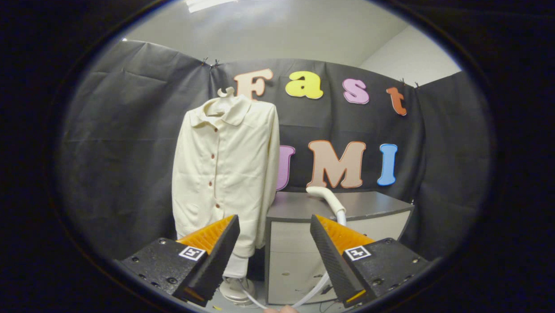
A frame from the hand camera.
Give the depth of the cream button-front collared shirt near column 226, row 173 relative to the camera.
Approx. 44.5 cm
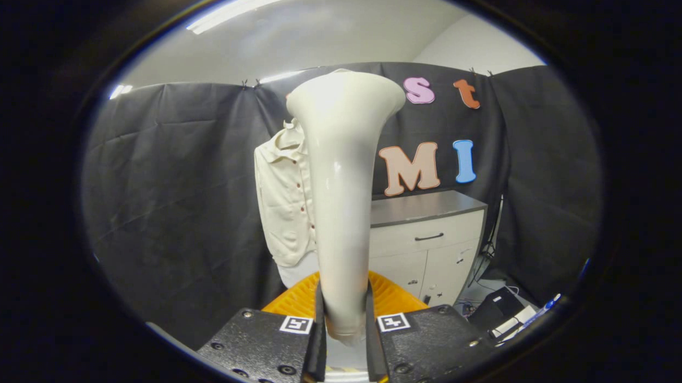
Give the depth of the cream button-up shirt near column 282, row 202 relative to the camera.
Approx. 68.5 cm
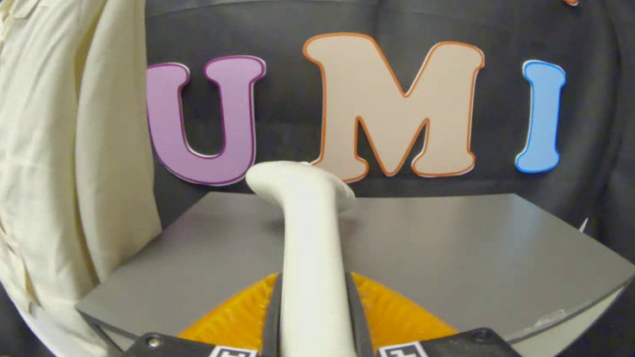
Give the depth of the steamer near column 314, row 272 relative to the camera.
Approx. 13.7 cm
